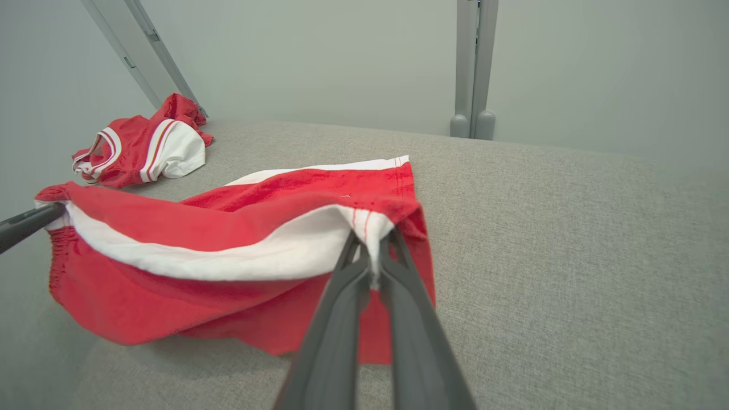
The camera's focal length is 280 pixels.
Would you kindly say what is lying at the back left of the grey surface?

It is a crumpled red and white piece of fabric that looks like a garment.

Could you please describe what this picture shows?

Dark grippers are holding a red garment with a white stripe above a grey surface, with another crumpled red and white item behind it and pale panels in the background.

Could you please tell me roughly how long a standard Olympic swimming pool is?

A standard Olympic swimming pool is 50 metres long.

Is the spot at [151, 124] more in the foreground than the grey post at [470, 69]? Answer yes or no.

Yes

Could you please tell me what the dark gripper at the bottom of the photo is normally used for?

Grasping and holding objects

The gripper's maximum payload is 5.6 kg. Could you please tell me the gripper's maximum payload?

5.6 kg

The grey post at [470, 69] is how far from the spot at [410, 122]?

The estimated distance from the grey post at [470, 69] to the spot at [410, 122] is 18.4cm.

